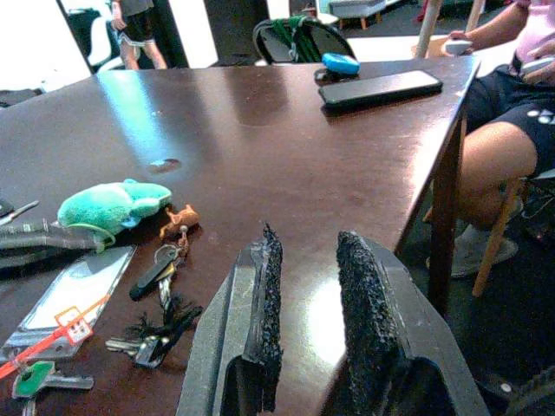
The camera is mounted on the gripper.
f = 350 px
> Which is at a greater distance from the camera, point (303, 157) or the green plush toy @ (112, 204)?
Point (303, 157), I'd say.
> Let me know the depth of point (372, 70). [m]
Somewhere near 0.574 m.
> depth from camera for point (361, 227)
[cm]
The camera is 26.7 cm from point (361, 227).
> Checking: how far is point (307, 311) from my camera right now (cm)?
21.5 cm or so.
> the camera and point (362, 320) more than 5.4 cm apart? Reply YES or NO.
YES
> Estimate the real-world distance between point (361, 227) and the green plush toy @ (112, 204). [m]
They're about 0.212 m apart.
